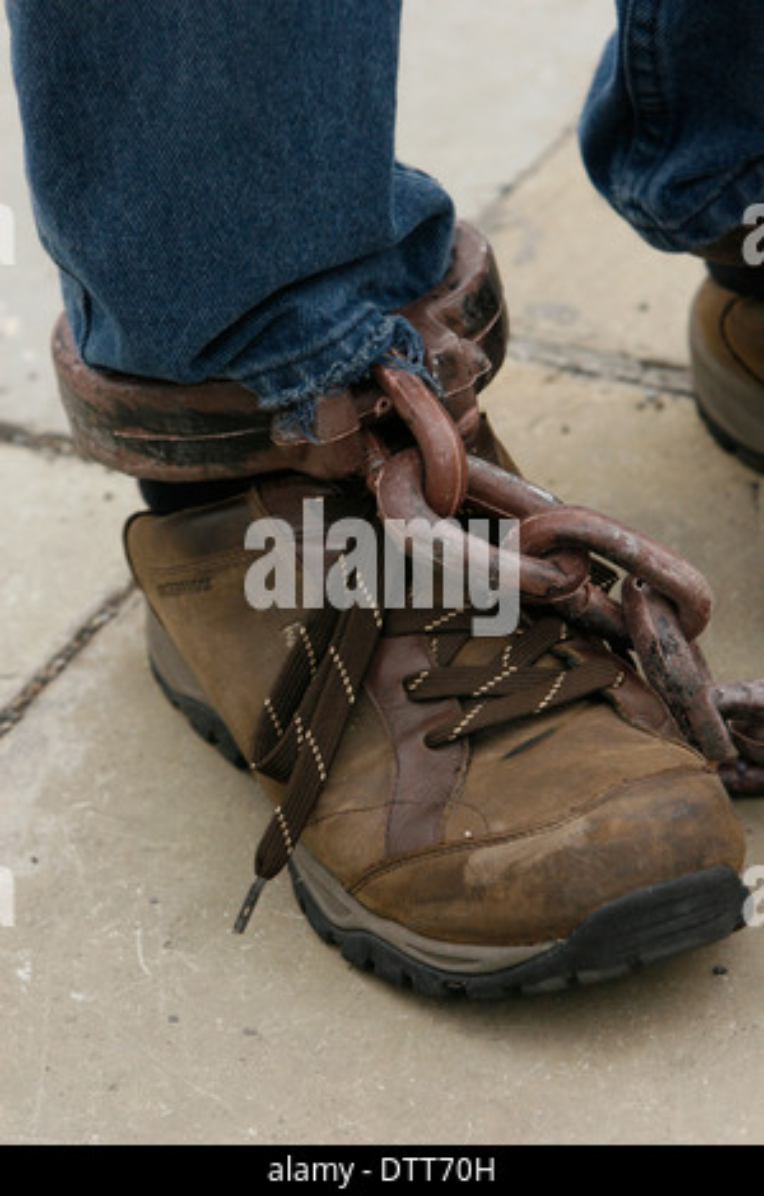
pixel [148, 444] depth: 900 millimetres
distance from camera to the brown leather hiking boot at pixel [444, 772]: 859 millimetres
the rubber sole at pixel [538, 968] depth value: 821 millimetres
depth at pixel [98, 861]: 928 millimetres
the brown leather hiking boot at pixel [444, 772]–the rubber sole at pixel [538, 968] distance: 84 millimetres
